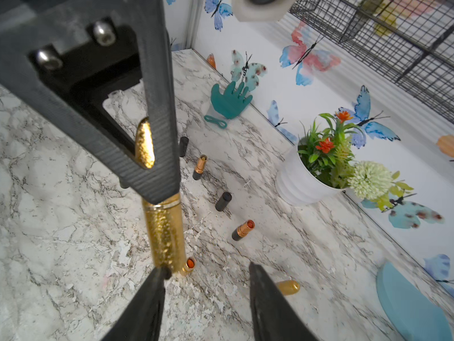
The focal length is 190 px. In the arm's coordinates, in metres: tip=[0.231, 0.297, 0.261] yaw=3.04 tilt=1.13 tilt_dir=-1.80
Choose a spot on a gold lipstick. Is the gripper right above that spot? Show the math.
Gold lipstick: at (162, 214)
Spot straight below the gripper: (159, 309)
Offset right in the picture ≈ -0.025 m
Offset up in the picture ≈ 0.021 m
Picture right, in the arm's axes = (cos(yaw), sin(yaw)) = (cos(3.04), sin(3.04)) = (-0.995, 0.101)
Picture up, in the arm's axes = (-sin(yaw), cos(yaw)) = (-0.101, -0.995)
Move = offset right * picture right + offset up * picture up = -0.025 * (-0.995, 0.101) + 0.021 * (-0.101, -0.995) = (0.023, -0.023) m
Target = tip + move = (0.231, 0.297) + (0.023, -0.023) = (0.254, 0.274) m
Length of the move = sqrt(0.023^2 + (-0.023)^2) = 0.033 m
Lined up (within 0.02 m)? 0.033 >= 0.02, so no
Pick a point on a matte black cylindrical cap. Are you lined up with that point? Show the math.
Matte black cylindrical cap: at (224, 199)
Spot straight below the gripper: (159, 309)
Offset right in the picture ≈ 0.097 m
Offset up in the picture ≈ 0.164 m
Picture right, in the arm's axes = (cos(yaw), sin(yaw)) = (cos(3.04), sin(3.04)) = (-0.995, 0.101)
Picture up, in the arm's axes = (-sin(yaw), cos(yaw)) = (-0.101, -0.995)
Move = offset right * picture right + offset up * picture up = 0.097 * (-0.995, 0.101) + 0.164 * (-0.101, -0.995) = (-0.113, -0.153) m
Target = tip + move = (0.231, 0.297) + (-0.113, -0.153) = (0.118, 0.144) m
Length of the move = sqrt((-0.113)^2 + (-0.153)^2) = 0.190 m
Lined up (within 0.02 m)? 0.190 >= 0.02, so no
